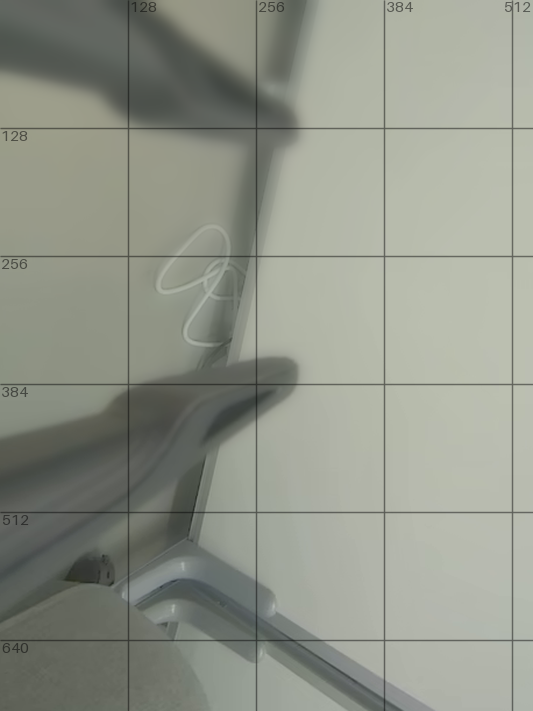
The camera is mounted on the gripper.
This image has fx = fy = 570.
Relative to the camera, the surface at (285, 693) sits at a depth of 902 mm.
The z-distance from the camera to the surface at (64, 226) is 653 mm.
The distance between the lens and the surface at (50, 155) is 606 mm.
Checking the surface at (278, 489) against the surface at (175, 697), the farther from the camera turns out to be the surface at (278, 489).
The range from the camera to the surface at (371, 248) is 750 mm.
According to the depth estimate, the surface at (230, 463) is 919 mm from the camera.
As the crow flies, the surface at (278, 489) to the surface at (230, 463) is 89 mm.
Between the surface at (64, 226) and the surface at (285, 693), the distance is 732 mm.
